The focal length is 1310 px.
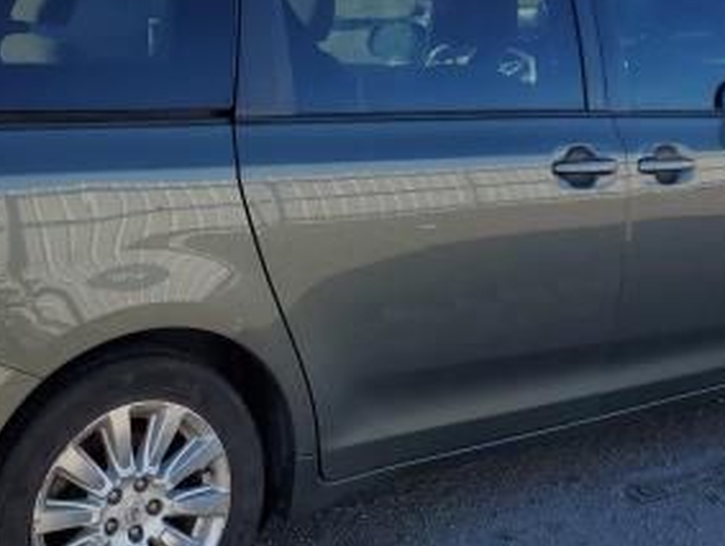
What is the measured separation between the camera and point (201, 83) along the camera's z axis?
3151mm

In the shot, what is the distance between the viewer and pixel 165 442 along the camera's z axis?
10.3 ft

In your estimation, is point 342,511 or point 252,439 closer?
point 252,439

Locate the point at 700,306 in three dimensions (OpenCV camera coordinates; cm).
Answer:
(107, 11, 434)

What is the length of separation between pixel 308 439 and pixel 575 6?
61.6 inches

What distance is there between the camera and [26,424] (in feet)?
9.48

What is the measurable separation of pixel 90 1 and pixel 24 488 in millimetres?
1131

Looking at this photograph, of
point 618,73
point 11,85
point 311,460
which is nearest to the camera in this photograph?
point 11,85

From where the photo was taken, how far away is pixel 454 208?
357 centimetres

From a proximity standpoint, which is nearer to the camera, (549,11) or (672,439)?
(549,11)

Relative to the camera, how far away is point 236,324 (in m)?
3.16

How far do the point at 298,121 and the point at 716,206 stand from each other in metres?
1.60

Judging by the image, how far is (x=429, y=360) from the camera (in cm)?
362

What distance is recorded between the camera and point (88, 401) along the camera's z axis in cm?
296

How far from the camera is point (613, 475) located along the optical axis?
452 cm

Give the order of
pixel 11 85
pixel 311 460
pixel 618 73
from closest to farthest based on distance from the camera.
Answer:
pixel 11 85
pixel 311 460
pixel 618 73

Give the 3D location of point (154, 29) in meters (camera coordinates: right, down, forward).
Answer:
(-0.50, -0.58, 3.11)

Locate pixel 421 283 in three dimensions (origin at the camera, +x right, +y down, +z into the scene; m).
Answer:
(0.15, 0.03, 3.53)

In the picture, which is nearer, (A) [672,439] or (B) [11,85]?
(B) [11,85]

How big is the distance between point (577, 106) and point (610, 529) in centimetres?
129

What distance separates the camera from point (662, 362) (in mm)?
4307

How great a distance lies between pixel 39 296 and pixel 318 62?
3.36ft

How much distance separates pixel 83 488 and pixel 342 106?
118cm
